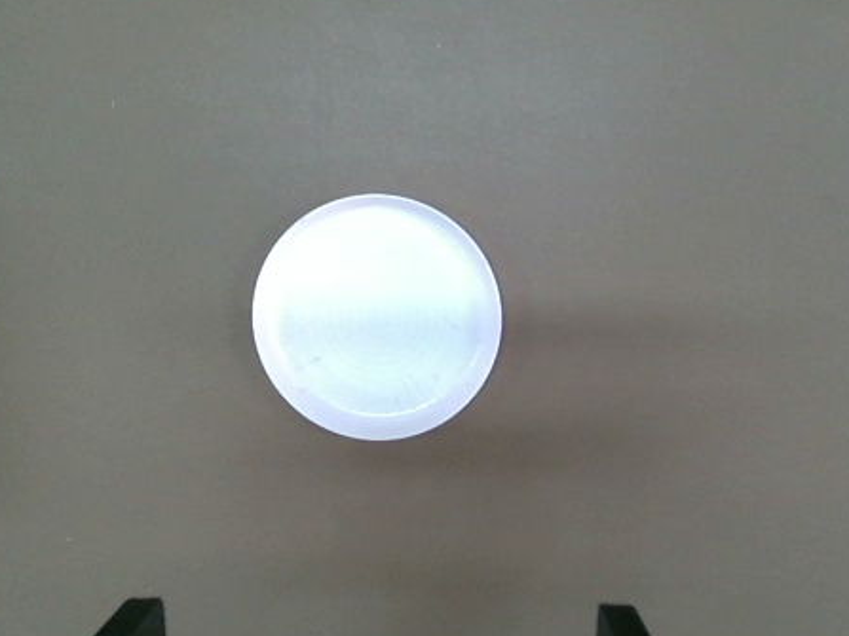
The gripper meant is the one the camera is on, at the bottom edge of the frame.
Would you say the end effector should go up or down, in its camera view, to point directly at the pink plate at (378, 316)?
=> up
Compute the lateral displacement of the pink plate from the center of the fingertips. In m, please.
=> left: 0.028 m
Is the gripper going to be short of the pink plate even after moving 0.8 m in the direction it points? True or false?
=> false
